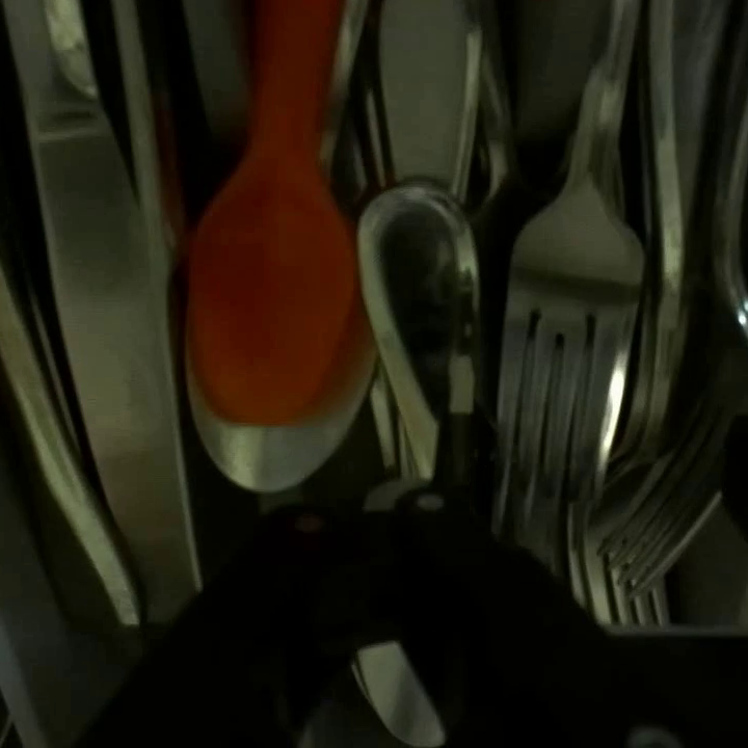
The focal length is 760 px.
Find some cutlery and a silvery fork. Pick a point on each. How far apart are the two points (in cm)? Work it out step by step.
Cutlery: pixel (104, 258), depth ≈ 14.6 cm
Silvery fork: pixel (575, 271), depth ≈ 16.4 cm
Offset across the image ≈ 9.3 cm
Depth offset = 16.4 − 14.6 = 1.8 cm
Distance = √(offset across the image² + depth offset²) = √(9.3² + 1.8²) = 9.5 cm
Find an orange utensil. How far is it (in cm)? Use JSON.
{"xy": [274, 313], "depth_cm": 15.3}
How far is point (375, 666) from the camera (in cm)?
21.1
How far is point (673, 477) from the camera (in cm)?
20.0
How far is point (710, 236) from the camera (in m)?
0.170
